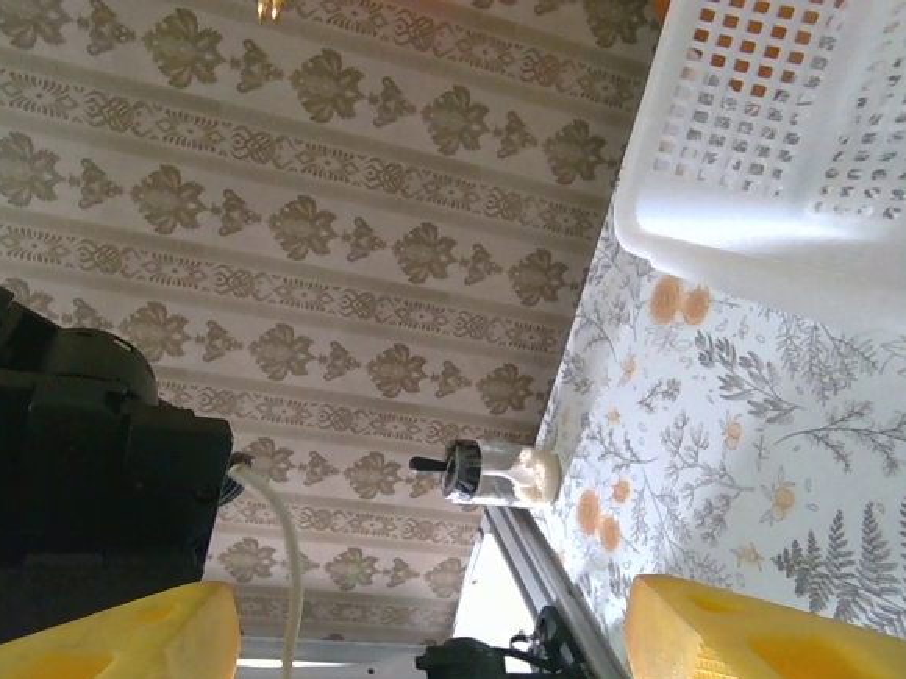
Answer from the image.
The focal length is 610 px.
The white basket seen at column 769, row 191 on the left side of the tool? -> Nope.
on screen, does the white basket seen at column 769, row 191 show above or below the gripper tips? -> Above.
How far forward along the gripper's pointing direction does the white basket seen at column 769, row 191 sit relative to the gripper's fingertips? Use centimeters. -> 30.9 centimeters.
